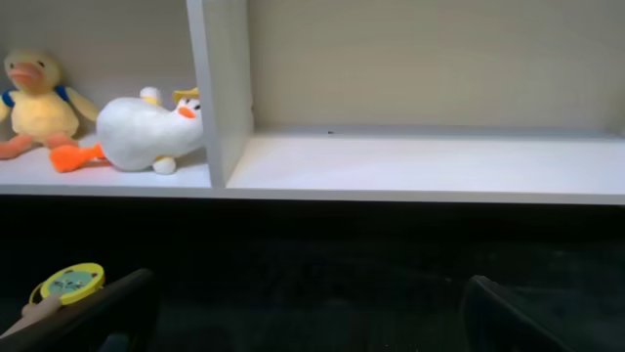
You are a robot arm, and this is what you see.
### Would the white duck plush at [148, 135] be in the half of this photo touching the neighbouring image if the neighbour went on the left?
yes

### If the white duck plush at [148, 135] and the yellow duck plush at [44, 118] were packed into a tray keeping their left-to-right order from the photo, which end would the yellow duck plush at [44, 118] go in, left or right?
left

